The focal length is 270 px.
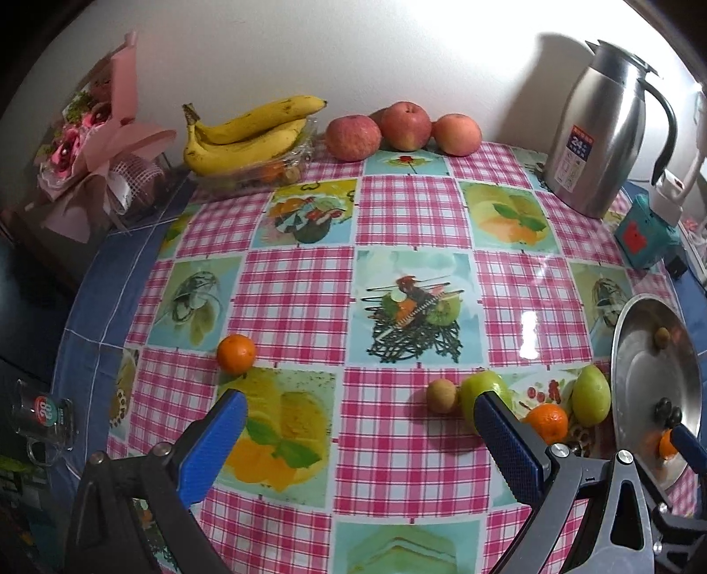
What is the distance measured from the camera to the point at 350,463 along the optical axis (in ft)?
0.578

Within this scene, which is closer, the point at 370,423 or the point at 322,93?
the point at 370,423

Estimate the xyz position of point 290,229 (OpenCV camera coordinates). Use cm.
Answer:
(-7.2, -6.7, 30.5)

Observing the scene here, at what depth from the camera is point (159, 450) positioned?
59 mm

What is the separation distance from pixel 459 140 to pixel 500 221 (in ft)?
0.468

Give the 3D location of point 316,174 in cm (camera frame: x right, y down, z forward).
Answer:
(-5.2, -16.0, 36.3)

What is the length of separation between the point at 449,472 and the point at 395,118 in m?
0.419

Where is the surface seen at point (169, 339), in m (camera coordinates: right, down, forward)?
(-0.207, 0.054, 0.252)

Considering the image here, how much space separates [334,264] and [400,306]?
3.14 inches

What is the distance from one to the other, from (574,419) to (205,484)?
27.2 cm

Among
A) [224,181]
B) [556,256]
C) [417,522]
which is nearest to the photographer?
[417,522]

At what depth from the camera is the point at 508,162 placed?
34.8 centimetres

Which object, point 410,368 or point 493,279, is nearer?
point 410,368

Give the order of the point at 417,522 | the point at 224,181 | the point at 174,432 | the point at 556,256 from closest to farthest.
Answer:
the point at 417,522, the point at 174,432, the point at 556,256, the point at 224,181

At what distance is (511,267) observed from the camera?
0.249 metres

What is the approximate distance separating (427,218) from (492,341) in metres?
0.151

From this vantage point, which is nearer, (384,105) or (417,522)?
(417,522)

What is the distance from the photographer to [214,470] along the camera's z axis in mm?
70

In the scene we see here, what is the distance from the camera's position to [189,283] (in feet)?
0.947

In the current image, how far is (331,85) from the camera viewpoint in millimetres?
339

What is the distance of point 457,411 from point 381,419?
0.061m

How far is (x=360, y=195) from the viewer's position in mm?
321

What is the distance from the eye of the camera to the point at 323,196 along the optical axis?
330 millimetres
